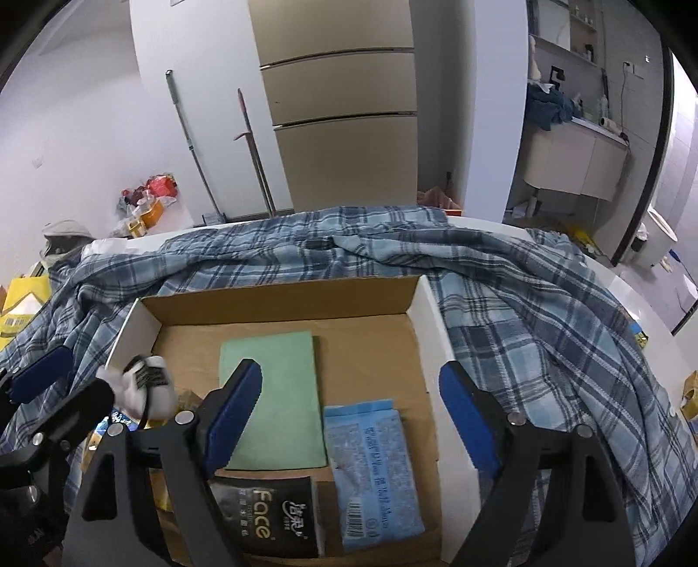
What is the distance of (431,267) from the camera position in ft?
0.751

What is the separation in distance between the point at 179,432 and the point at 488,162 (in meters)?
1.264

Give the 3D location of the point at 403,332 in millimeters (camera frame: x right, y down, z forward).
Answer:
(41, 30, 192)

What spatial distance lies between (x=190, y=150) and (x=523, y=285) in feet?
5.841

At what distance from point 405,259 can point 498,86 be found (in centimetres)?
104.4

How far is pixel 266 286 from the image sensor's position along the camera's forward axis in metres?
0.181

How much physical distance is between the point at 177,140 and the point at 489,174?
1756mm

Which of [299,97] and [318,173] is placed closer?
[299,97]

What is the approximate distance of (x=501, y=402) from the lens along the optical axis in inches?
5.79

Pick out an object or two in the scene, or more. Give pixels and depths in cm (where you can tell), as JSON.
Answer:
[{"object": "box", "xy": [279, 301], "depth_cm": 19.2}, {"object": "rumpled blue plaid blanket", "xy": [524, 314], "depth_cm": 18.5}, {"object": "black pack", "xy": [266, 519]}, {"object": "green cloth", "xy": [275, 393], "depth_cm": 16.2}, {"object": "toy", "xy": [144, 388], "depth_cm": 10.2}, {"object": "blue pack", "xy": [371, 471], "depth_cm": 10.8}]

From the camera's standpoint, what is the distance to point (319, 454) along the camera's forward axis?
5.40 inches

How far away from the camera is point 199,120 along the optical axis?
3.774 feet

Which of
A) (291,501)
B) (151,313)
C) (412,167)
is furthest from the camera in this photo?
(412,167)

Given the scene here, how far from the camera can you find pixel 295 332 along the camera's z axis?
19.5 centimetres

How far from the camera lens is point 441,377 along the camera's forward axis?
0.109 m

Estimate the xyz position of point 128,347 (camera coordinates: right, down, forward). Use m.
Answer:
(-0.182, 0.047, 0.163)

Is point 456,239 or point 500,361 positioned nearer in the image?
point 500,361

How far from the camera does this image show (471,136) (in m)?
0.892
